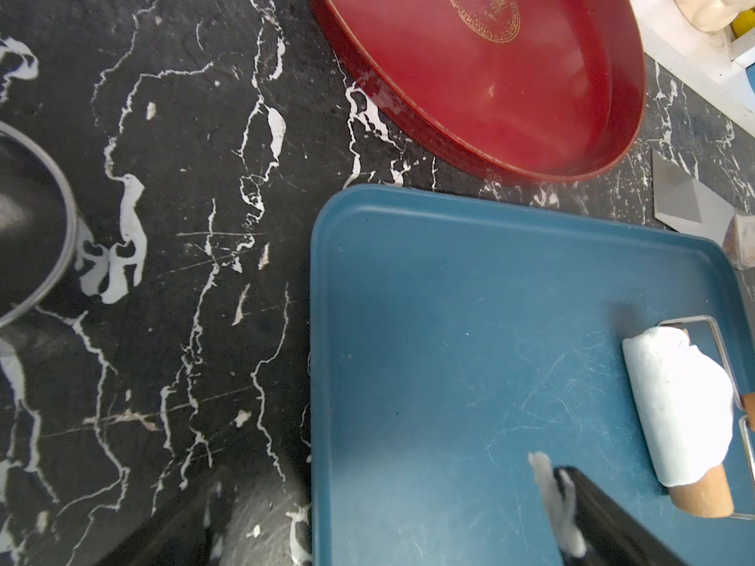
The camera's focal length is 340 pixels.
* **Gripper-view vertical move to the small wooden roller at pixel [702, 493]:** down
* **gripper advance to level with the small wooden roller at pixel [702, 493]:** 7.3 centimetres
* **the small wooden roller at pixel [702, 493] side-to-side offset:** 19.4 centimetres right
